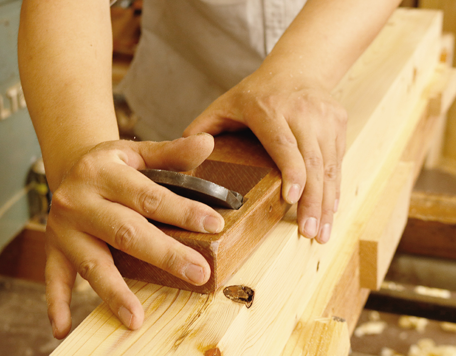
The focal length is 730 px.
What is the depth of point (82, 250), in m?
0.522
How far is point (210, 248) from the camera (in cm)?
49.4
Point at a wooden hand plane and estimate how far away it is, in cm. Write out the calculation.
Pixel: (240, 223)
Edge pixels: (166, 284), (270, 158)
Apparent size = √((270 − 166)² + (284 − 158)²) = 163 px
True size ≈ 12.5 cm
Distance = focal length × true size ÷ apparent size = 730 × 12.5 ÷ 163 = 56.0 cm
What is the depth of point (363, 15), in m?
0.689
